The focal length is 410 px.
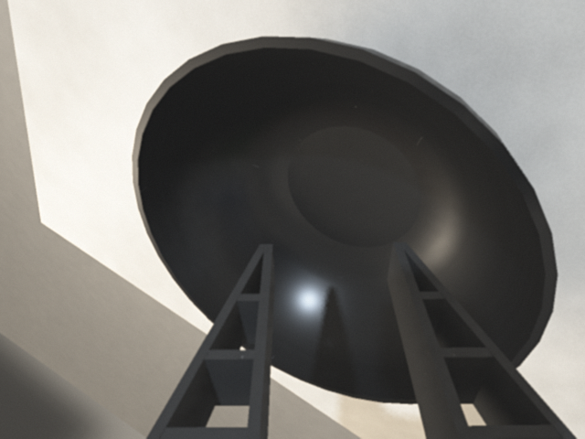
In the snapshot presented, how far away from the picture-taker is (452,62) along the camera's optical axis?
15.1 cm

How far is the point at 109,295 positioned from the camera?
2.57 m

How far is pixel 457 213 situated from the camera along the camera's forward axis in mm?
173

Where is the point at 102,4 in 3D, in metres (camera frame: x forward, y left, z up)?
(0.203, 0.094, 0.106)

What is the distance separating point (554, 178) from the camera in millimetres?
158

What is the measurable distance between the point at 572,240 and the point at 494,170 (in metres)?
0.06

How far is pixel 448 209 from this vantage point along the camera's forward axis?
0.18 meters

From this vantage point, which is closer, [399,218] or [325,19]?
[325,19]

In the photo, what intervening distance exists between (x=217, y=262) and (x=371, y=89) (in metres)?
0.12

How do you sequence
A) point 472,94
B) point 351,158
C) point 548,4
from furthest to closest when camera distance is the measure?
point 351,158
point 472,94
point 548,4

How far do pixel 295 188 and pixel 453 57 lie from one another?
3.71 inches

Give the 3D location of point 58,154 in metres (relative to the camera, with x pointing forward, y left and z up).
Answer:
(0.294, 0.167, 0.047)

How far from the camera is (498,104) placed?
0.499 ft

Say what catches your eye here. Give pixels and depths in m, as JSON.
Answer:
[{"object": "bowl", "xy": [338, 203], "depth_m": 0.205}]

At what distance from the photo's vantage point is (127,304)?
8.265 ft

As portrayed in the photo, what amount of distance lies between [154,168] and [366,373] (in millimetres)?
137

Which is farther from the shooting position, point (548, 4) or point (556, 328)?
point (556, 328)

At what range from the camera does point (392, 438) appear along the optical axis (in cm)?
31.4
